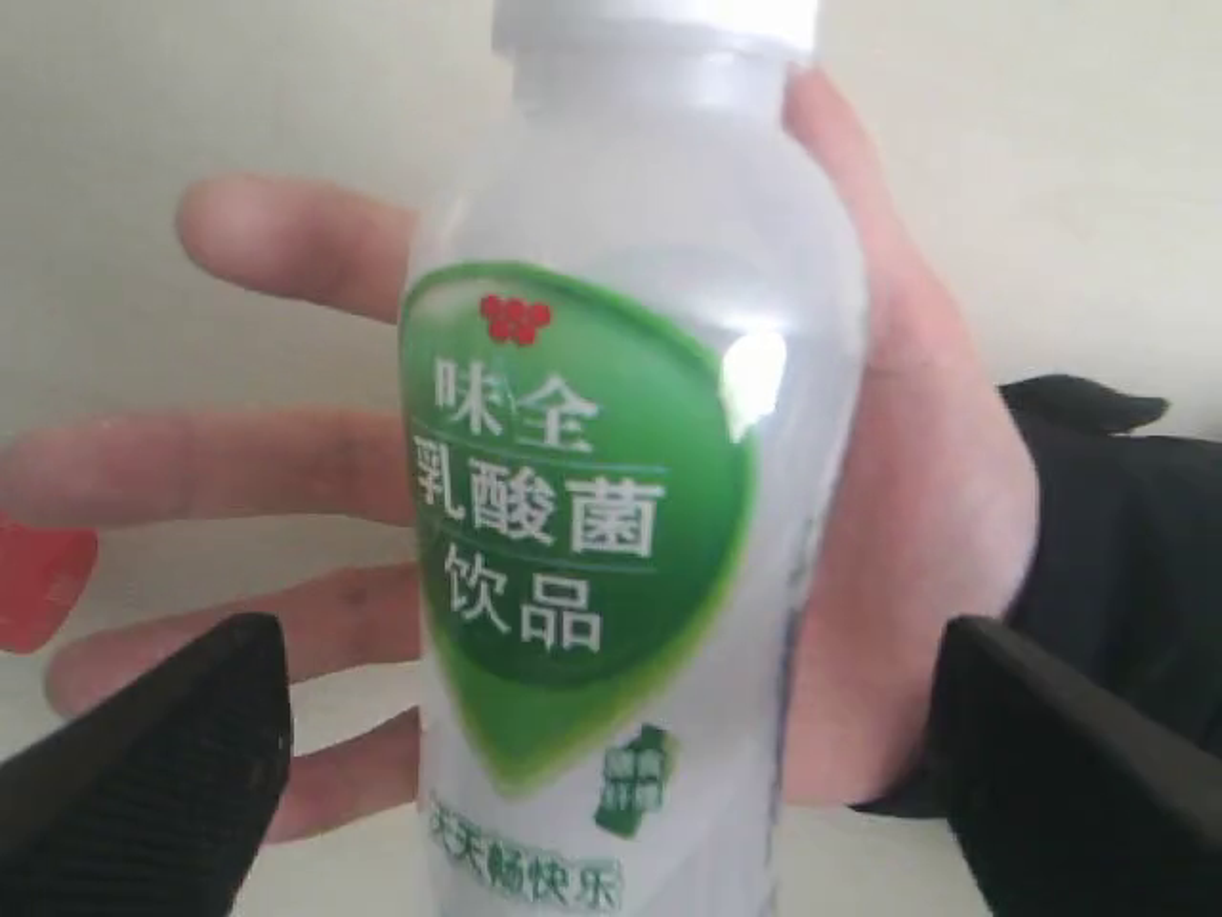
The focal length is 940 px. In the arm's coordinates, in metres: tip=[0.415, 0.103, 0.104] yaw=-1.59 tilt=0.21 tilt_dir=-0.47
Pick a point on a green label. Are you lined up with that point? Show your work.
Green label: at (583, 472)
Where the gripper would land: (604, 672)
Offset right in the picture ≈ -0.004 m
Offset up in the picture ≈ 0.029 m
Picture right, in the arm's axes = (cos(yaw), sin(yaw)) = (cos(-1.59), sin(-1.59)) = (-0.019, -1.000)
Picture up, in the arm's axes = (-sin(yaw), cos(yaw)) = (1.000, -0.019)
Move = offset right × picture right + offset up × picture up = -0.004 × (-0.019, -1.000) + 0.029 × (1.000, -0.019) = (0.029, 0.003) m
Goal = tip + move = (0.415, 0.103) + (0.029, 0.003) = (0.444, 0.106) m
Distance to move = √(0.029² + 0.003²) = 0.029 m
Lined up (within 0.02 m)? 0.029 ≥ 0.02, so no
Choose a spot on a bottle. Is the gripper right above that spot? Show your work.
Bottle: at (634, 323)
Where the gripper would land: (604, 672)
Offset right in the picture ≈ 0.001 m
Offset up in the picture ≈ 0.045 m
Picture right, in the arm's axes = (cos(yaw), sin(yaw)) = (cos(-1.59), sin(-1.59)) = (-0.019, -1.000)
Picture up, in the arm's axes = (-sin(yaw), cos(yaw)) = (1.000, -0.019)
Move = offset right × picture right + offset up × picture up = 0.001 × (-0.019, -1.000) + 0.045 × (1.000, -0.019) = (0.045, -0.002) m
Goal = tip + move = (0.415, 0.103) + (0.045, -0.002) = (0.460, 0.101) m
Distance to move = √(0.045² + (-0.002)²) = 0.045 m
Lined up (within 0.02 m)? 0.045 ≥ 0.02, so no
